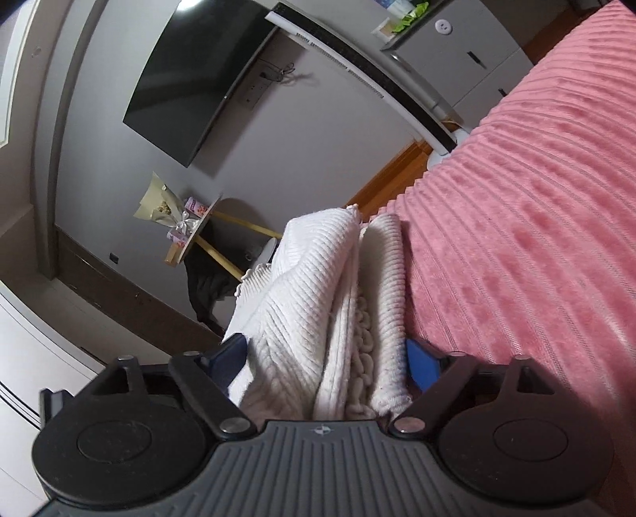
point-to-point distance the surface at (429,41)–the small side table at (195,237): 56.1 in
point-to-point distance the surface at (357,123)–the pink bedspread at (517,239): 57.2 in
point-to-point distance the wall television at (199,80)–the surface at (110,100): 27.6 in
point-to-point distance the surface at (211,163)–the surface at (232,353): 66.8 in
